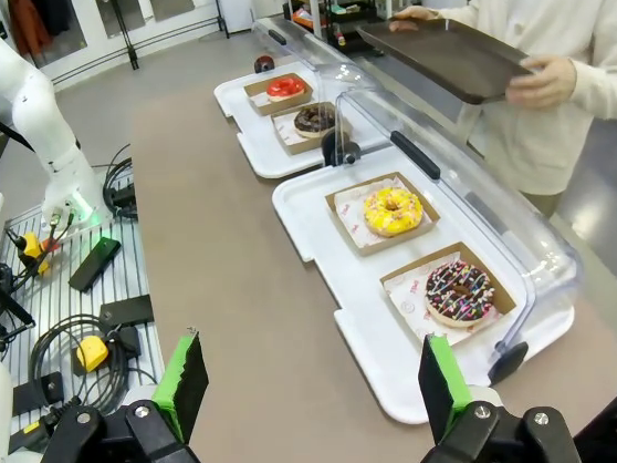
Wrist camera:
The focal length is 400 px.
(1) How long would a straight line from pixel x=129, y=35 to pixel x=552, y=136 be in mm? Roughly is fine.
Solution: 4254
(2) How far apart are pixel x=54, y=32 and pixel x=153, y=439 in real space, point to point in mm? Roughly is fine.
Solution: 4503
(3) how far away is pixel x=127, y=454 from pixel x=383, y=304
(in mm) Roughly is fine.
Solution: 486
